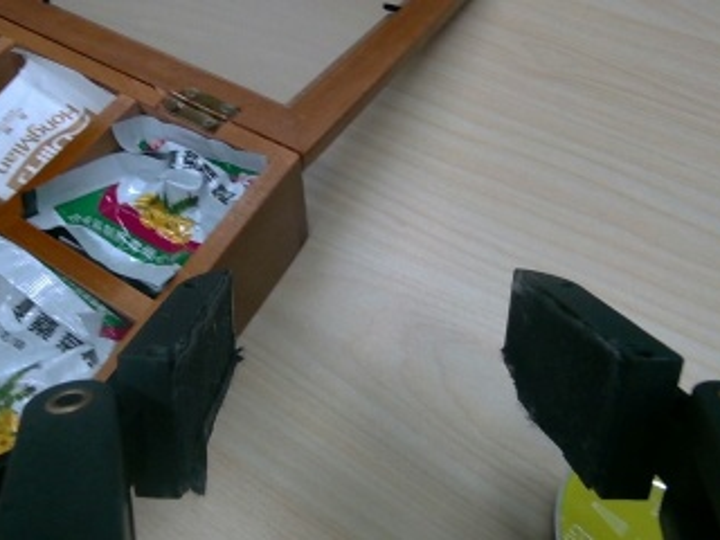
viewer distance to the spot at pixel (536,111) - 237 millimeters.
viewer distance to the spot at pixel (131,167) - 159 millimeters.
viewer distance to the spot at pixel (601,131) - 232 millimeters.
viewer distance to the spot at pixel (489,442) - 168 millimeters.
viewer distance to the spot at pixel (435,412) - 172 millimeters.
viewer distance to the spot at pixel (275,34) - 258 millimeters.
